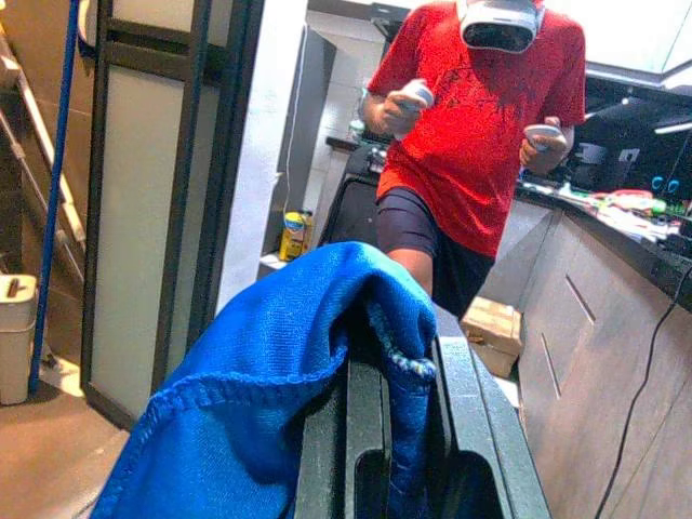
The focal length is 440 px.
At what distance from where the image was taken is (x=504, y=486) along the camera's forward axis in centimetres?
6.2

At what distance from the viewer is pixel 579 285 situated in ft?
4.402

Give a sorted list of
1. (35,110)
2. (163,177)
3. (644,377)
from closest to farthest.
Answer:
(644,377) < (163,177) < (35,110)

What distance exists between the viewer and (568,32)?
94.6 centimetres

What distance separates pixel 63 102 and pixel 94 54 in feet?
0.459

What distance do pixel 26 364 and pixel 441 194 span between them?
116.6cm

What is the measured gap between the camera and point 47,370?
1286 mm

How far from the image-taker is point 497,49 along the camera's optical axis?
3.132ft

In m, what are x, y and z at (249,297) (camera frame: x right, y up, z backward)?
(-0.019, -0.008, -0.088)

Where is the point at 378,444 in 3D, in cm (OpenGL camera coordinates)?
(0.5, -2.9, -6.6)

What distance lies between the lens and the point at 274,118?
110.7cm

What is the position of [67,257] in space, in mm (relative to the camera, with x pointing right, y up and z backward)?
(-799, -1, -1244)

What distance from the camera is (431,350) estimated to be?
82 mm

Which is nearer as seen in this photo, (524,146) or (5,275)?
(524,146)

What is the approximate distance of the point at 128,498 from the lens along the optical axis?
7.7 cm

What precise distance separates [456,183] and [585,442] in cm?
64.5

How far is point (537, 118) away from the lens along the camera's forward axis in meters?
1.014

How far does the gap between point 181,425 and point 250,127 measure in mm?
1022

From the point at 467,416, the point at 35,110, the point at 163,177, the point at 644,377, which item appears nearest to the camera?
the point at 467,416

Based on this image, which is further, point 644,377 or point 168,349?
point 168,349

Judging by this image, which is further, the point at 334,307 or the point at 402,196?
the point at 402,196

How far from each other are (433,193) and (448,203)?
0.045 meters

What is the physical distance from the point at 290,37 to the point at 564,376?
1.158 meters
